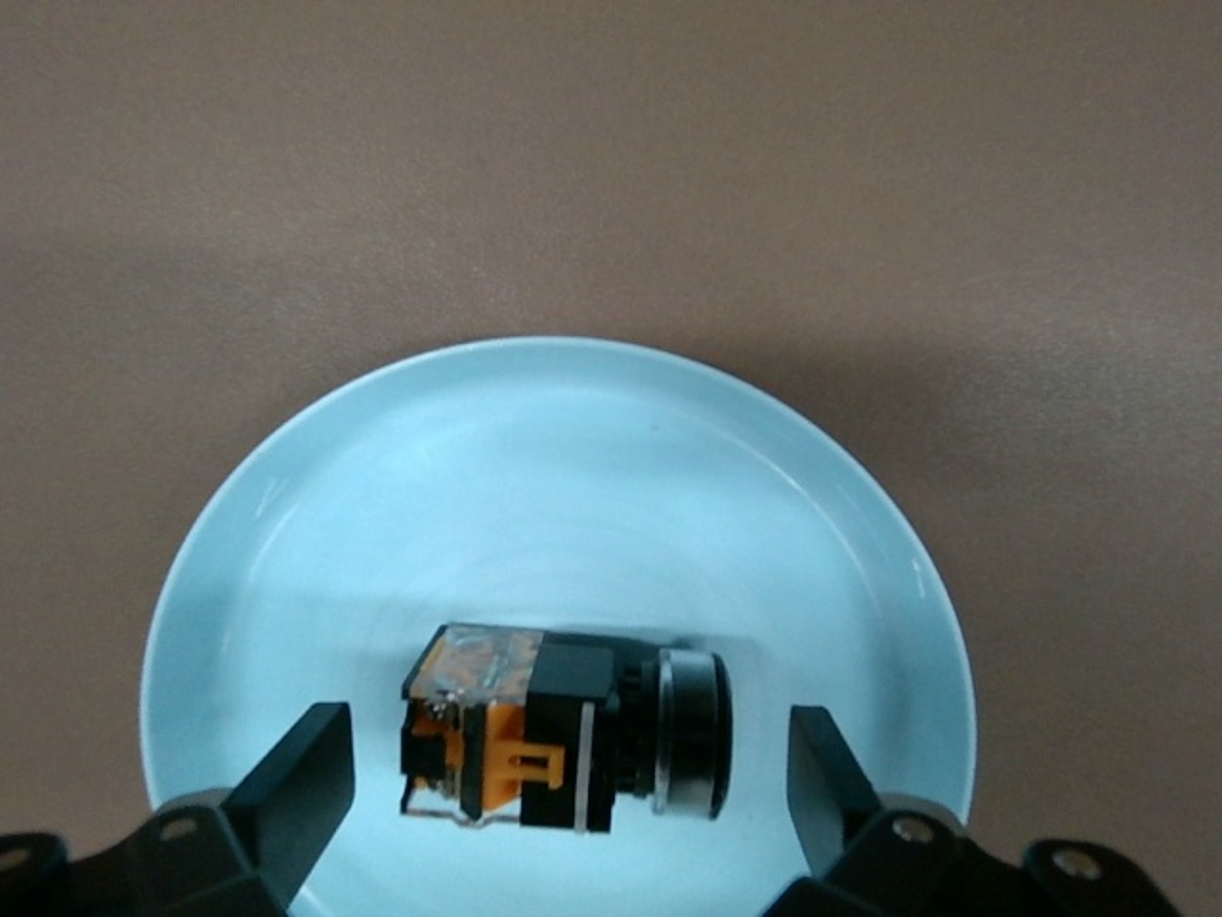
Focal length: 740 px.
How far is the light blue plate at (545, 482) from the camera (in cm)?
16.1
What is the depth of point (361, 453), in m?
0.165
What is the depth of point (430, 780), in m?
0.149
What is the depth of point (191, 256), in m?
0.168
